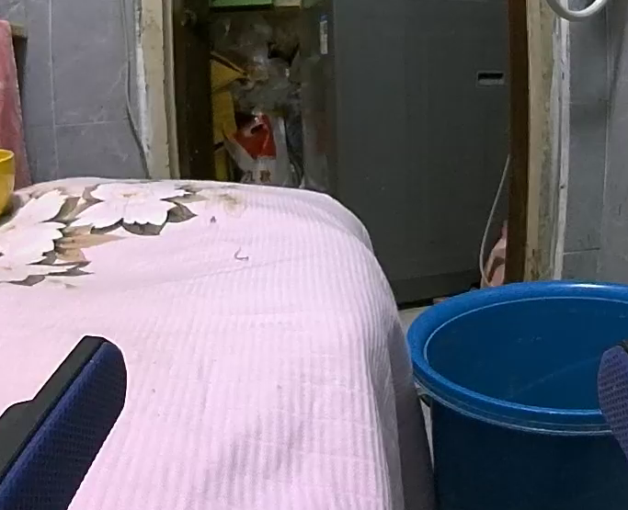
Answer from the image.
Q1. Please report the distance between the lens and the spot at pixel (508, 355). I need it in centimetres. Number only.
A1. 54

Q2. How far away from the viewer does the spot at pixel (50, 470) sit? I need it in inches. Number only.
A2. 3

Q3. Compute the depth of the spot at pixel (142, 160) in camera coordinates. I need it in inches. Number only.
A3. 37

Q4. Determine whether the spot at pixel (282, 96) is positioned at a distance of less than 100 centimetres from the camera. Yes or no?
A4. no

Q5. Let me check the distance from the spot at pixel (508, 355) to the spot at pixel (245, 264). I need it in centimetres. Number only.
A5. 32

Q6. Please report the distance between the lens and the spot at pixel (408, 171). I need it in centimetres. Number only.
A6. 134

